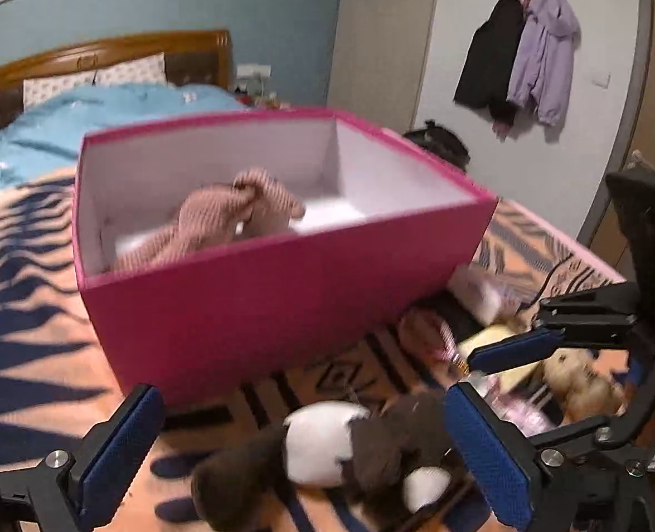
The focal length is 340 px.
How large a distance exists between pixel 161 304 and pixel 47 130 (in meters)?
1.353

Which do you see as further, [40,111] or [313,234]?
[40,111]

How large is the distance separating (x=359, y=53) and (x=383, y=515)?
2503 millimetres

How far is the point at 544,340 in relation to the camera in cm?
15.9

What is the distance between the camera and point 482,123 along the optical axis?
1.558 meters

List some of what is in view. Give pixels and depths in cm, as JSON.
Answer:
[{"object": "brown-and-white plush animal", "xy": [336, 448], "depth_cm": 13.8}, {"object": "pink knitted plush", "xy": [225, 219], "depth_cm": 25.5}]

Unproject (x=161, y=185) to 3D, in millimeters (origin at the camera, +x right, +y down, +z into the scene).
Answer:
(-173, -87, 323)

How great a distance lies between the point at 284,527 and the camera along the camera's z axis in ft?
0.433

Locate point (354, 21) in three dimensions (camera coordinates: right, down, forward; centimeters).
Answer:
(22.3, -174.1, 197.9)

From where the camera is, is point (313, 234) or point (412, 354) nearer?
point (313, 234)

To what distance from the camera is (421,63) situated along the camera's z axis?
1.717m

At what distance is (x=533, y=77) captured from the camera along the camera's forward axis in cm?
113.4

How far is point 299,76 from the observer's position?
2.247 m

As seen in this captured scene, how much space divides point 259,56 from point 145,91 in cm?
97.1

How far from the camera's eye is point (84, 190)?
20.6 cm

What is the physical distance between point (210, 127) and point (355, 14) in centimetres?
233.5

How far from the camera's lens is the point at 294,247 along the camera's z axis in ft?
0.508

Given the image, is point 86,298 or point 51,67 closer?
point 86,298
